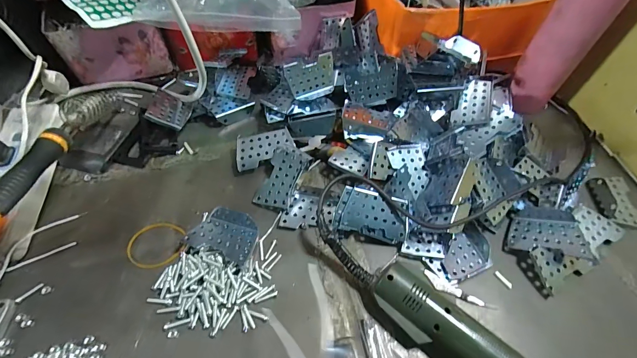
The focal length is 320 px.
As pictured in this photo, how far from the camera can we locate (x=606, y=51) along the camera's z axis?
0.424 meters

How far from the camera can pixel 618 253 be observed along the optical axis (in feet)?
1.148

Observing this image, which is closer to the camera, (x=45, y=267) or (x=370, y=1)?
(x=45, y=267)

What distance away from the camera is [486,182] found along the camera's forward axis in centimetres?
36.0

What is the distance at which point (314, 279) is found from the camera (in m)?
0.245

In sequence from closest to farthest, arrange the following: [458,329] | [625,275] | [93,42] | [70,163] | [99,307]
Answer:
[458,329]
[99,307]
[625,275]
[70,163]
[93,42]

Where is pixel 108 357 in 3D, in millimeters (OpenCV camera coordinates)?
(-182, 155, 276)

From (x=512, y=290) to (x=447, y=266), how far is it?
68 millimetres

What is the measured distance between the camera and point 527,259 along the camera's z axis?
1.128 ft

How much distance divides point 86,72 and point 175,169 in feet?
0.730

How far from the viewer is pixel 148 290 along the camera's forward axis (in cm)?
30.6

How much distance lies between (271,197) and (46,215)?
0.814 feet

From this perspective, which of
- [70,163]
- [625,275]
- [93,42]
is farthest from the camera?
[93,42]

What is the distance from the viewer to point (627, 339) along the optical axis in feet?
0.994

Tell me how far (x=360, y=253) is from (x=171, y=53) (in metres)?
0.417

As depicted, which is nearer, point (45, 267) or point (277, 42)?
point (45, 267)

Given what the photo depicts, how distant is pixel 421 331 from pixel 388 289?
0.043 metres

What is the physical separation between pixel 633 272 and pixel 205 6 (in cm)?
58.2

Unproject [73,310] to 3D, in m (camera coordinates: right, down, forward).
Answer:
(-0.227, 0.121, 0.295)

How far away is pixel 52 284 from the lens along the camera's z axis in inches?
12.11

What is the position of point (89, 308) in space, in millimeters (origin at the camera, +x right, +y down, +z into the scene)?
(-213, 120, 296)

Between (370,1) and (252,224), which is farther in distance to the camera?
(370,1)

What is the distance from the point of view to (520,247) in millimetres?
346
